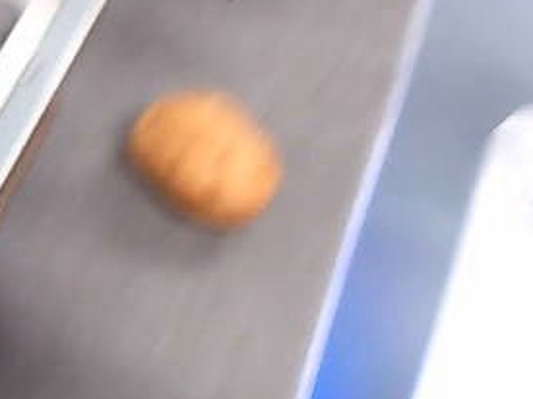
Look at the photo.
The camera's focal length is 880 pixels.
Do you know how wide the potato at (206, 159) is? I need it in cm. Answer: approximately 9.1 centimeters
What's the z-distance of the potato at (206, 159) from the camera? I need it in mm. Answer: approximately 485 millimeters
